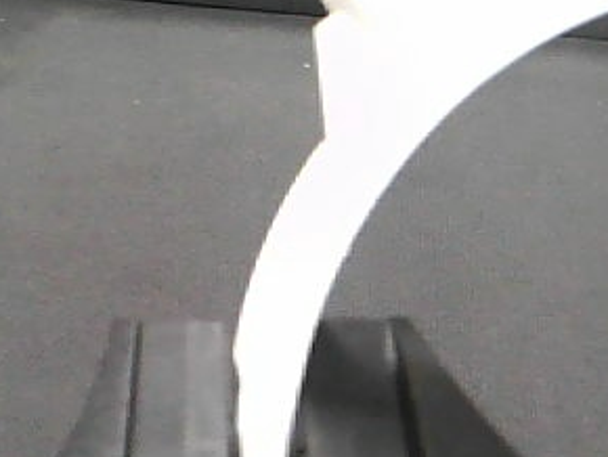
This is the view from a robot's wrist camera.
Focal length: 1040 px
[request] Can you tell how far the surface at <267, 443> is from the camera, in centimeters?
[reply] 9.7 centimeters.
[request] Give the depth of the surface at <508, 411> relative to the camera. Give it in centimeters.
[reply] 60.4 centimeters.
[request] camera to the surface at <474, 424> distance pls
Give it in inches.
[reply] 3.9 inches.
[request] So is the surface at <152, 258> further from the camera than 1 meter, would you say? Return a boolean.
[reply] False
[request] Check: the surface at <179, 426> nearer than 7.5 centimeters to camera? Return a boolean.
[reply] False
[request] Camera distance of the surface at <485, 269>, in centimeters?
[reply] 72.5 centimeters.
